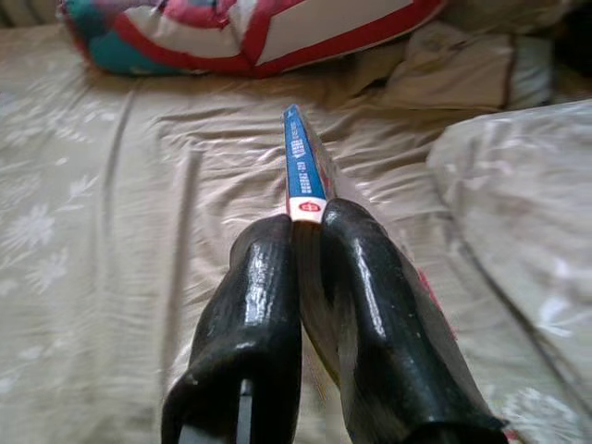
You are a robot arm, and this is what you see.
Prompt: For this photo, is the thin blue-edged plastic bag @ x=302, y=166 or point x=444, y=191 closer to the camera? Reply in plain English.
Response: In this photo, of the thin blue-edged plastic bag @ x=302, y=166 and point x=444, y=191, the one closer to the camera is the thin blue-edged plastic bag @ x=302, y=166.

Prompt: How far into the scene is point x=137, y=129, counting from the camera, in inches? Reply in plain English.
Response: From the viewpoint of this photo, point x=137, y=129 is 29.8 inches away.

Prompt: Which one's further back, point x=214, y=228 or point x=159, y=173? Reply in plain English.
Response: As for point x=214, y=228 and point x=159, y=173, the farther away is point x=159, y=173.

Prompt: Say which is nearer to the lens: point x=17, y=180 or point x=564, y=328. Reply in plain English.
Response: Of point x=17, y=180 and point x=564, y=328, the one in front from the camera's view is point x=564, y=328.

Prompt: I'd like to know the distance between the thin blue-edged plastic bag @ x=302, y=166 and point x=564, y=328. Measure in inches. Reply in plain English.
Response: The real-world distance between the thin blue-edged plastic bag @ x=302, y=166 and point x=564, y=328 is approximately 13.8 inches.

